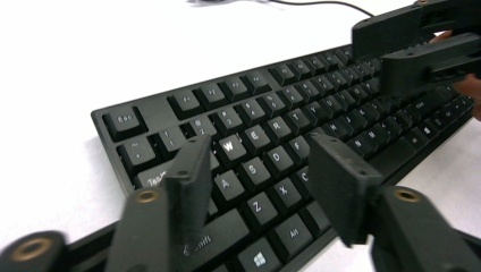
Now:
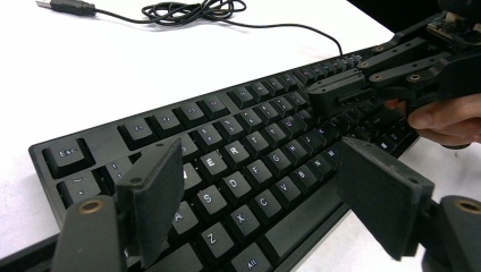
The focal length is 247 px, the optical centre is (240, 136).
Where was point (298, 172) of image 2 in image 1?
hidden
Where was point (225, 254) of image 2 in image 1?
[269, 222]
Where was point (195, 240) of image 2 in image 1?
[241, 207]
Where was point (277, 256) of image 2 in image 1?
[317, 228]
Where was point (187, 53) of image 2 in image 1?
[227, 30]
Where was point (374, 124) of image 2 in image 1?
[417, 108]
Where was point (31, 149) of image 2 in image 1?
[92, 114]
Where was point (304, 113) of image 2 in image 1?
[345, 93]
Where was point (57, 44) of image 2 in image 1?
[105, 18]
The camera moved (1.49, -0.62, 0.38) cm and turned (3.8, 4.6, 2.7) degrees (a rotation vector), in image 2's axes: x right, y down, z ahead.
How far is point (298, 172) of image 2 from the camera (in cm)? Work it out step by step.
Match in image 1: hidden, so can't triangulate
Estimated depth ≈ 16.8 cm
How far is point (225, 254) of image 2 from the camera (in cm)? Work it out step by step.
Match in image 1: (269, 222)
Lens distortion: small
Without the rotation = (269, 222) rotated by (-3.8, -4.6, -2.7) degrees = (254, 239)
Shift in x = 254 − 225 = 29 px
Pixels from centre = 254 − 240 = 14 px
Depth = (focal length × move right − pixels from centre × move ahead) / shift = (247 × 1.49 − 14 × 0.38) / 29 = (368.03 − 5.32) / 29 = 362.71 / 29 = 12.5 cm
